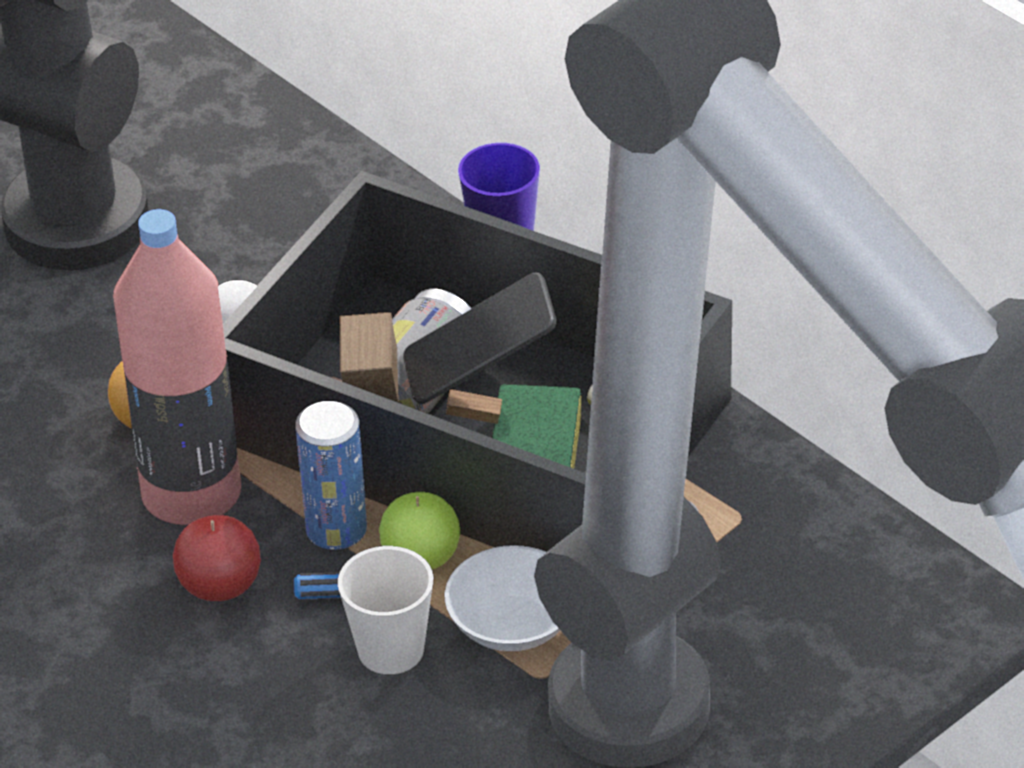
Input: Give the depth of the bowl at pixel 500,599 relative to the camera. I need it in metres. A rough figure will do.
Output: Roughly 3.2 m.
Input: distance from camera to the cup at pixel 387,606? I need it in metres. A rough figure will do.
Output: Roughly 3.1 m.
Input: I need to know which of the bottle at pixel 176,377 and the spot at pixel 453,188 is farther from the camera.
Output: The spot at pixel 453,188 is further away.
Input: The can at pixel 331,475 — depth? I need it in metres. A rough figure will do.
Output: The camera is 3.1 m from the can at pixel 331,475.
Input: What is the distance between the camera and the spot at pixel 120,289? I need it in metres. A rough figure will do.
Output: The camera is 3.1 m from the spot at pixel 120,289.
